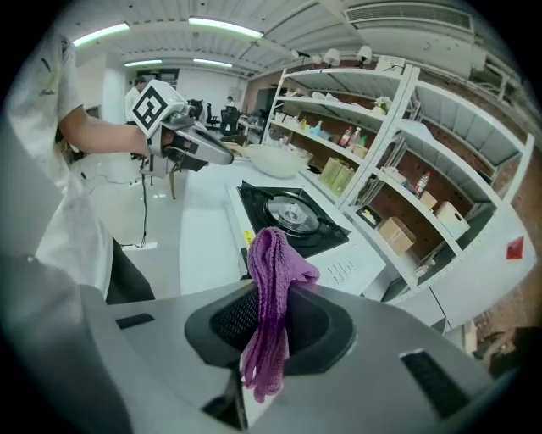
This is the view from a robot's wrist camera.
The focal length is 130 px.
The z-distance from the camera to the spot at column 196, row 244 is 26 cm.
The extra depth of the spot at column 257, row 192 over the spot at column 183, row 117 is 13 cm.
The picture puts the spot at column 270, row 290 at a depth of 9 cm.
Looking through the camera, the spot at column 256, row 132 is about 327 cm away.
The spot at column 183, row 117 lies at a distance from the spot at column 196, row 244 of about 25 cm.
